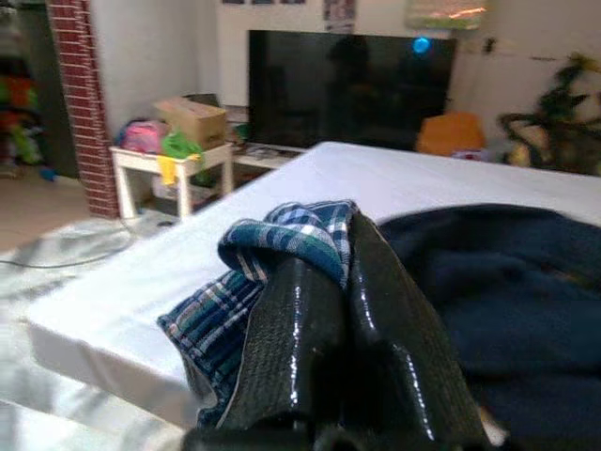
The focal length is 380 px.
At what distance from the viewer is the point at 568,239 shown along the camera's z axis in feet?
0.911

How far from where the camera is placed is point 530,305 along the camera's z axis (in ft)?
0.769

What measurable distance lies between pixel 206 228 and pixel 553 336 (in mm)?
351

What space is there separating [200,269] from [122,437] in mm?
834

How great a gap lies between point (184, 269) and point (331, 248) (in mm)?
313

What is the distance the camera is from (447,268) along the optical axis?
26.7cm

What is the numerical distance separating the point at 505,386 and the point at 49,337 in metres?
0.299

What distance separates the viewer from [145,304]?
30.5cm

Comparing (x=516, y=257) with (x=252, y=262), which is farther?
(x=516, y=257)

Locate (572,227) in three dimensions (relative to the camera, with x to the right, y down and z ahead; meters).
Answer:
(0.198, 0.004, 0.281)

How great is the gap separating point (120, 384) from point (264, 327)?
245mm

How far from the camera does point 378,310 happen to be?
0.062 m

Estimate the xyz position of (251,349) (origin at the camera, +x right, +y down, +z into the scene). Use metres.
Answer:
(-0.008, 0.021, 0.062)

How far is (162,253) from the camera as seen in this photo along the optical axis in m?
0.385

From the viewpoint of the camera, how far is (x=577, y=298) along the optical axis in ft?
0.763

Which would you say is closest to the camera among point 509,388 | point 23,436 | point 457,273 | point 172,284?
point 509,388

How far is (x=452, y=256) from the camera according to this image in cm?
27.2

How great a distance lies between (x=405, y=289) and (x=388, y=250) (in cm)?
1.1

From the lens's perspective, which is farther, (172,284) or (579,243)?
(172,284)

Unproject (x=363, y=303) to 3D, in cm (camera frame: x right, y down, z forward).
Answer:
(1.0, 1.4, 6.4)

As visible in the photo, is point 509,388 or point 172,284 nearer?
point 509,388

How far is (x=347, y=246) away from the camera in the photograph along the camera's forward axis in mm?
74

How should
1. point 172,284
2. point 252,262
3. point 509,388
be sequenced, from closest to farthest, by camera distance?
point 252,262, point 509,388, point 172,284
